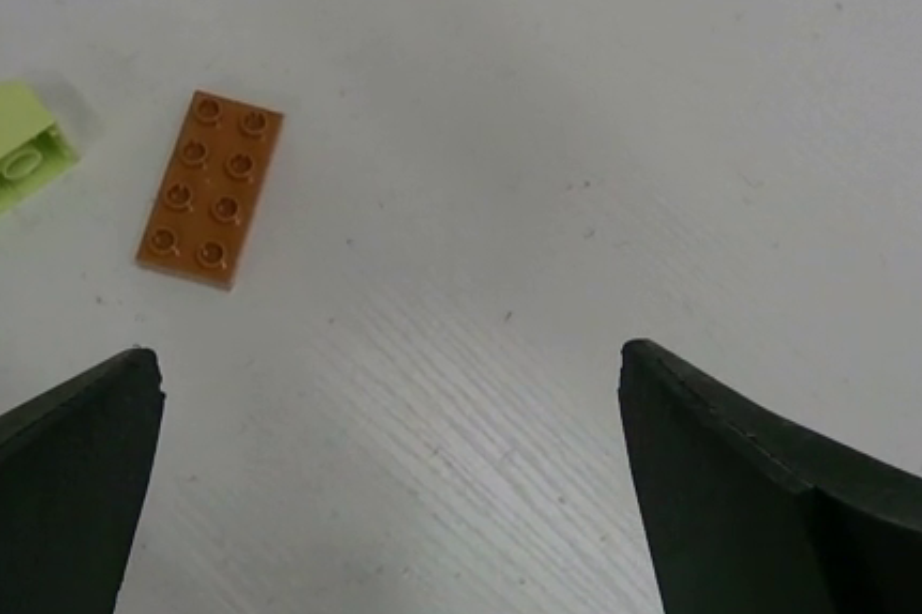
Would it be wrong to say the orange-brown brick located at 223,152 is in the right half of the picture?
yes

Say someone nudges the orange-brown brick located at 223,152 straight away from the middle of the picture. Would it slide right or left?
left

